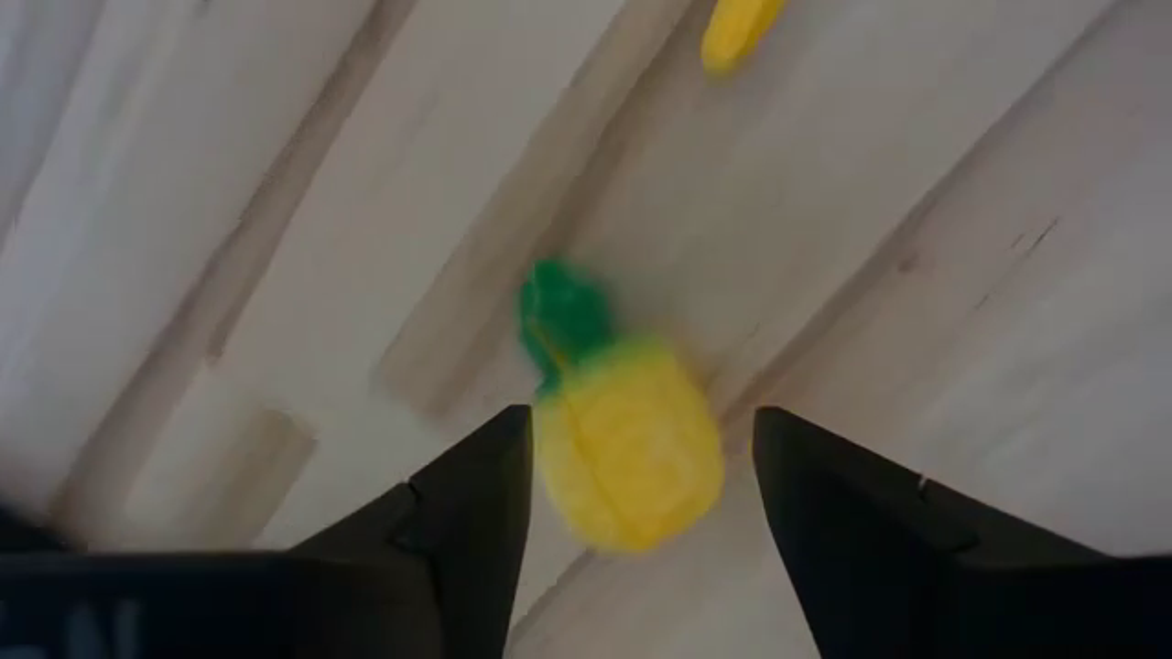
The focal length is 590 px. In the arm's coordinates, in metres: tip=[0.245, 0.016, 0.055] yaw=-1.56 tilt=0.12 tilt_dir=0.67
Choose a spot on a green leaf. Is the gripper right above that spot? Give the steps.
Green leaf: at (566, 315)
Going straight down, the gripper lands at: (642, 377)
Offset right in the picture ~ -0.020 m
Offset up in the picture ~ 0.012 m
Picture right, in the arm's axes = (cos(yaw), sin(yaw)) = (cos(-1.56), sin(-1.56)) = (0.011, -1.000)
Picture up, in the arm's axes = (-sin(yaw), cos(yaw)) = (1.000, 0.011)
Move = offset right * picture right + offset up * picture up = -0.020 * (0.011, -1.000) + 0.012 * (1.000, 0.011) = (0.012, 0.020) m
New position = tip + move = (0.245, 0.016) + (0.012, 0.020) = (0.257, 0.036) m
Length of the move = sqrt(0.012**2 + 0.020**2) = 0.023 m
Lined up (within 0.02 m)? 0.023 >= 0.02, so no
